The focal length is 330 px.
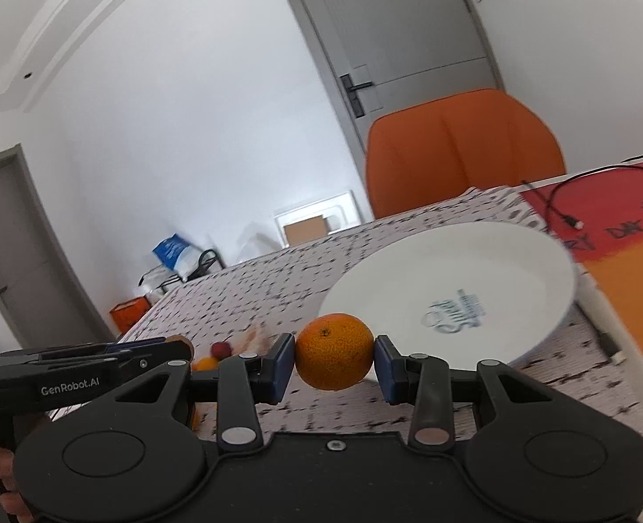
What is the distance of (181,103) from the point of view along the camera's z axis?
1.685 meters

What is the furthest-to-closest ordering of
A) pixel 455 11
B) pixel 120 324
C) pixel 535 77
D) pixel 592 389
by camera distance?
pixel 120 324 > pixel 455 11 > pixel 535 77 > pixel 592 389

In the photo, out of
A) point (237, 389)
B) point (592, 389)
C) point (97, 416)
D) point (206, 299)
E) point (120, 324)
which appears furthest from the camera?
point (120, 324)

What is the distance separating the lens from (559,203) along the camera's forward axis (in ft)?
1.147

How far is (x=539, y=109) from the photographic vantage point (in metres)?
1.065

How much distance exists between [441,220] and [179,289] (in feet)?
1.707

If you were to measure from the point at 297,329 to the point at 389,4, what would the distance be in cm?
169.6

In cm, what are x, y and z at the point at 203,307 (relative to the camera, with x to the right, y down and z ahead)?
(-18.7, 7.3, 49.6)

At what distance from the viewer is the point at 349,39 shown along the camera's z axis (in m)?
1.392

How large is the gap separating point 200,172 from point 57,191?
5.112 ft

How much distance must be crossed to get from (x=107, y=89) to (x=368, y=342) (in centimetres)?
248.2

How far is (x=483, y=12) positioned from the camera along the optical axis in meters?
1.106

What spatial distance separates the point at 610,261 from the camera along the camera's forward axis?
218 mm

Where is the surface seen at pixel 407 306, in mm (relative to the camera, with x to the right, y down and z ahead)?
(77, 40, 287)

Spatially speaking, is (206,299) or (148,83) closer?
(206,299)

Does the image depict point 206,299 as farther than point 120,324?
No

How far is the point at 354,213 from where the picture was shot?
1.788m

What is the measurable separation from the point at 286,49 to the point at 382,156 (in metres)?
1.214

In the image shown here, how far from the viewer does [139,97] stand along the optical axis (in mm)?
1693

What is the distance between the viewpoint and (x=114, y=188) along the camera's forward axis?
2.003m

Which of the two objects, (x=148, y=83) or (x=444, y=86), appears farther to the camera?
(x=148, y=83)

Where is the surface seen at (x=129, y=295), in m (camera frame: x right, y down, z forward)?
(-1.609, 0.278, 2.418)

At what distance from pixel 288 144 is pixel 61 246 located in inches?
91.25
